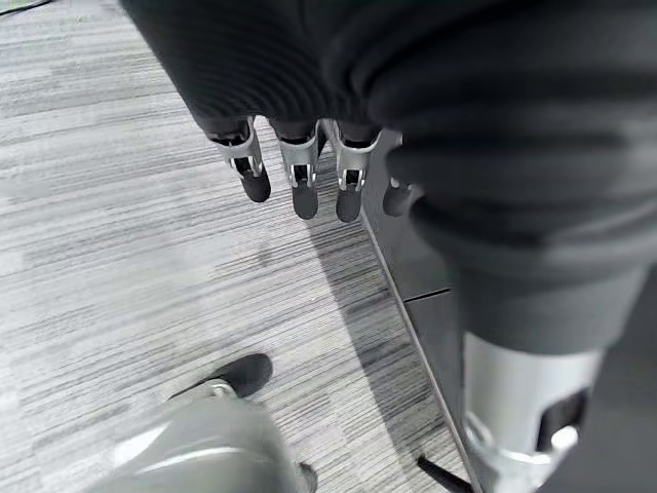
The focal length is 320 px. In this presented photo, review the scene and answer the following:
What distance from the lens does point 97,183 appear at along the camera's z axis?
0.583 meters

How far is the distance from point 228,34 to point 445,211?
0.058 m

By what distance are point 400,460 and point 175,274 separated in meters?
0.557

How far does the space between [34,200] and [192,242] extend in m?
0.260

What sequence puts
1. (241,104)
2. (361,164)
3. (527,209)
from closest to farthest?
1. (527,209)
2. (241,104)
3. (361,164)

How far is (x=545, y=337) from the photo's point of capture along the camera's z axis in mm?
73

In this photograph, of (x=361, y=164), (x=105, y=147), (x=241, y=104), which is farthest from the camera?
(x=105, y=147)

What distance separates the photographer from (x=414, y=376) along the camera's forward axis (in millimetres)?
679

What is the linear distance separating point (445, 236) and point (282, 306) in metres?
0.573

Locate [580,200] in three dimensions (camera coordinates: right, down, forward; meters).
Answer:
(0.042, -0.011, 0.055)

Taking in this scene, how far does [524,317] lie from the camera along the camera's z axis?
7.3 centimetres

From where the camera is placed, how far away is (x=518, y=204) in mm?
60

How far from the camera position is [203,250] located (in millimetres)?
605

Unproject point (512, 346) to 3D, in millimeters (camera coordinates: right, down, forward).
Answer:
(44, 20, 79)

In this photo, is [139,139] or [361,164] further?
[139,139]

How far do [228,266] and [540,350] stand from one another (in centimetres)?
59.2

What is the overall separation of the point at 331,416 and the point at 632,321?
1.669 ft

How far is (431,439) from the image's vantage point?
66.1 centimetres

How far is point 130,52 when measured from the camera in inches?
26.12

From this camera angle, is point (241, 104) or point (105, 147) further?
point (105, 147)

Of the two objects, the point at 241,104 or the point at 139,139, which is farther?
the point at 139,139

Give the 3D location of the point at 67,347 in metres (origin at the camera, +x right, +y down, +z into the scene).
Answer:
(-0.420, 0.133, 0.508)

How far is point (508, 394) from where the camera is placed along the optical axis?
3.33 inches
